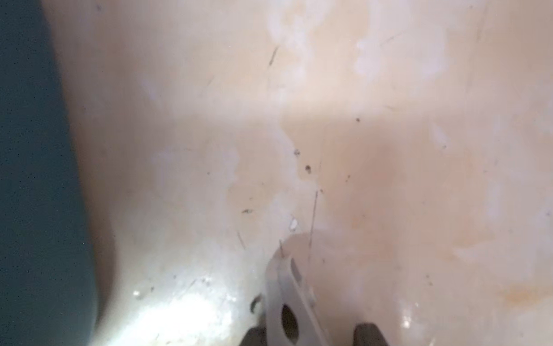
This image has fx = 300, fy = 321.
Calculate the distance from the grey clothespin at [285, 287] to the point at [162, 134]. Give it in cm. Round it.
Roughly 6 cm.

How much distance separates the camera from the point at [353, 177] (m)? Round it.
Roughly 0.09 m.

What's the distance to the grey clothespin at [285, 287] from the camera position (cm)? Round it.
Roughly 9 cm.

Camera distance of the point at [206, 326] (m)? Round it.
Roughly 0.10 m.

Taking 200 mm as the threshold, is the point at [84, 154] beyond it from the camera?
No.

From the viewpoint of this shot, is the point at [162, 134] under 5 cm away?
No.

